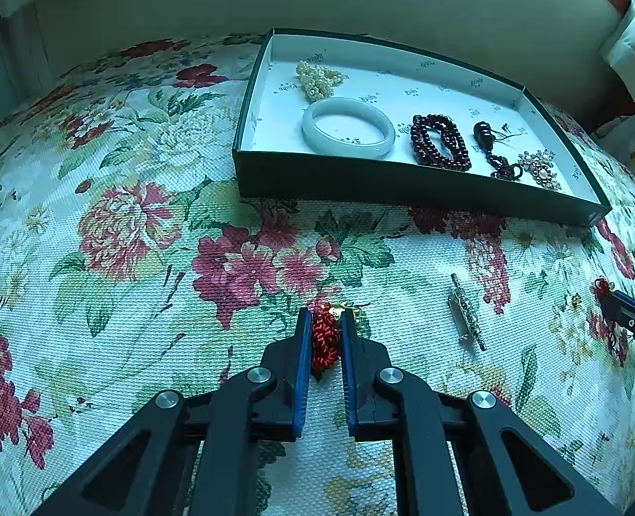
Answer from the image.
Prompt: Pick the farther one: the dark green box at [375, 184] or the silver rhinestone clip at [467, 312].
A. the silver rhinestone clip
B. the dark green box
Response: B.

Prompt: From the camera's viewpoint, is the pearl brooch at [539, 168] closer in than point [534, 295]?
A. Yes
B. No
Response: B.

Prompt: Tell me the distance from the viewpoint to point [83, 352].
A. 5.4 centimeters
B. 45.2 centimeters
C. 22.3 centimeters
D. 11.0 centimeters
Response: D.

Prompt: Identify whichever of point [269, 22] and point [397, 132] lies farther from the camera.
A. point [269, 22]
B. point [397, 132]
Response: A.

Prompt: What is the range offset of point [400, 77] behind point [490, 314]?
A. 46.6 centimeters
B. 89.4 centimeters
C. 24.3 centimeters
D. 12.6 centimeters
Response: D.

